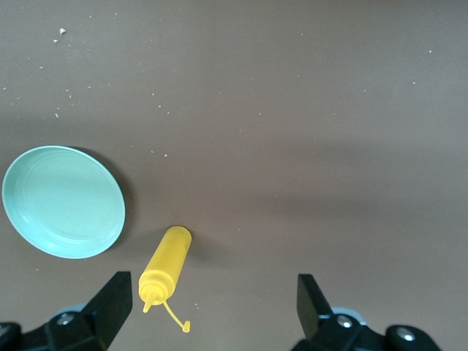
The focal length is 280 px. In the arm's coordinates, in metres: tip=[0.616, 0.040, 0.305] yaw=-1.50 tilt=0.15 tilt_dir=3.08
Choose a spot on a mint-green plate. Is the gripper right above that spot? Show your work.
Mint-green plate: pixel (63, 204)
Going straight down, the gripper lands at: (231, 164)
Offset right in the image ≈ -0.287 m
Offset up in the image ≈ -0.069 m
Image right, in the arm's axes = (cos(yaw), sin(yaw)) = (cos(-1.50), sin(-1.50)) = (0.071, -0.997)
Image up, in the arm's axes = (-sin(yaw), cos(yaw)) = (0.997, 0.071)
Move = offset right × image right + offset up × image up = -0.287 × (0.071, -0.997) + (-0.069) × (0.997, 0.071) = (-0.089, 0.281) m
Goal = tip + move = (0.616, 0.040) + (-0.089, 0.281) = (0.527, 0.321) m
Length of the move = √((-0.089)² + 0.281²) = 0.295 m
Lined up (within 0.02 m)? 0.295 ≥ 0.02, so no
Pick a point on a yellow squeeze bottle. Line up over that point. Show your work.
Yellow squeeze bottle: pixel (159, 277)
Going straight down, the gripper lands at: (231, 164)
Offset right in the image ≈ -0.090 m
Offset up in the image ≈ -0.121 m
Image right, in the arm's axes = (cos(yaw), sin(yaw)) = (cos(-1.50), sin(-1.50)) = (0.071, -0.997)
Image up, in the arm's axes = (-sin(yaw), cos(yaw)) = (0.997, 0.071)
Move = offset right × image right + offset up × image up = -0.090 × (0.071, -0.997) + (-0.121) × (0.997, 0.071) = (-0.127, 0.081) m
Goal = tip + move = (0.616, 0.040) + (-0.127, 0.081) = (0.489, 0.121) m
Length of the move = √((-0.127)² + 0.081²) = 0.151 m
Lined up before moving (within 0.02 m)? 0.151 ≥ 0.02, so no
